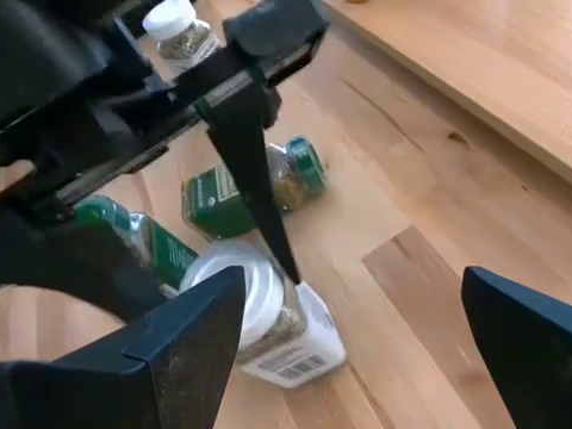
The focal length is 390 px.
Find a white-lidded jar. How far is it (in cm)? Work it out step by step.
Pixel: (186, 39)
Opposite edges: (158, 47), (199, 19)
Size in pixels = sqrt((199 - 158)^2 + (47 - 19)^2) = 50 px
True size: about 4.4 cm
Depth = focal length * true size / size in pixels = 390 * 4.4 / 50 = 34.3 cm
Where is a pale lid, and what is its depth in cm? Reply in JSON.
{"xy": [231, 252], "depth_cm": 16.8}
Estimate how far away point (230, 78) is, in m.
0.139
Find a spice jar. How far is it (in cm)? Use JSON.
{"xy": [292, 350], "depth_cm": 18.6}
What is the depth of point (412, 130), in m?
0.313
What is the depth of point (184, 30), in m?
0.327
